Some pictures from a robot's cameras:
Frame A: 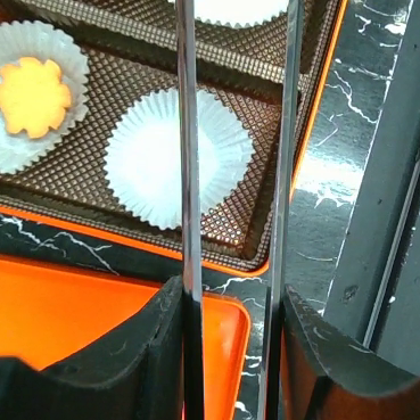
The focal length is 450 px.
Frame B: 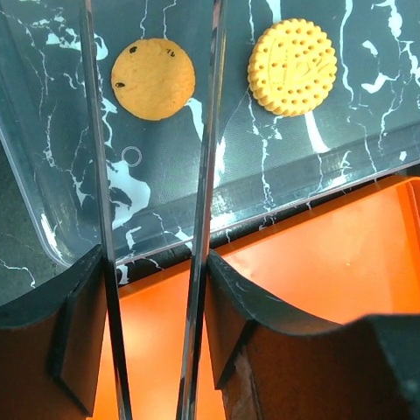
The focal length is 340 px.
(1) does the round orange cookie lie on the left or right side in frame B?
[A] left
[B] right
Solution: [B]
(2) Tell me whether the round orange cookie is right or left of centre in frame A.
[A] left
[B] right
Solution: [A]
